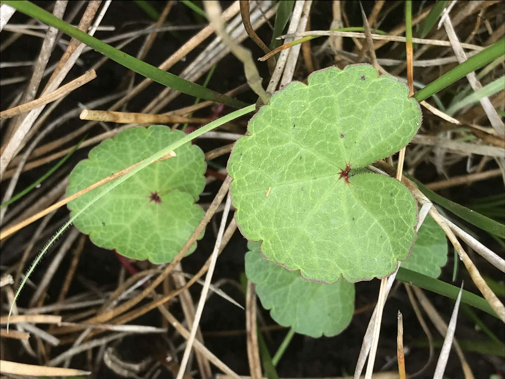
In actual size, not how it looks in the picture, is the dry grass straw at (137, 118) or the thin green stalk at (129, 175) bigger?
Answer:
the thin green stalk
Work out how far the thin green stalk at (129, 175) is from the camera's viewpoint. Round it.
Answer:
roughly 4 in
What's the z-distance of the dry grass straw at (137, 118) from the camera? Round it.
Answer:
roughly 5 in
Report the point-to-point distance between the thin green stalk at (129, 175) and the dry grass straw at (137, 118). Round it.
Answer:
roughly 1 in
